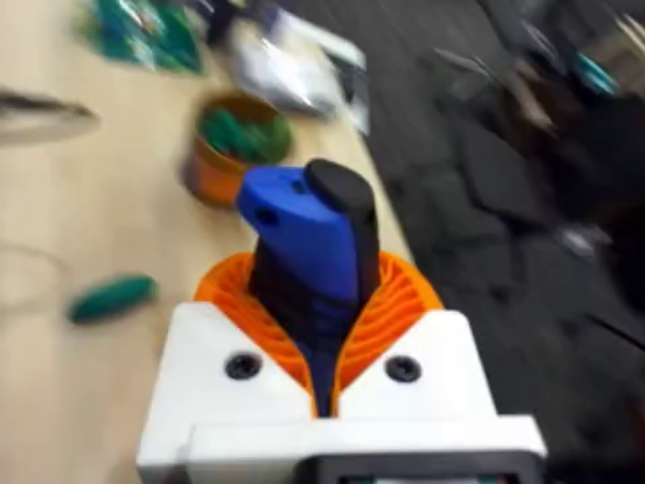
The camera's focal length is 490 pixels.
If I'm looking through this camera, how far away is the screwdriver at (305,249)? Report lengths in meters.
0.16 m
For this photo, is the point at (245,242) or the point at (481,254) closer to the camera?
the point at (245,242)
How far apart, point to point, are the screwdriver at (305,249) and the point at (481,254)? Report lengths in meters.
2.20 m
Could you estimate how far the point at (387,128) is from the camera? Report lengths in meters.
2.50 m
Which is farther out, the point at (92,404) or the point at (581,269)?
the point at (581,269)
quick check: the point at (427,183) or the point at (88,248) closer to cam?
the point at (88,248)
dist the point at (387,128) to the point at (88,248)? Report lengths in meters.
2.13 m
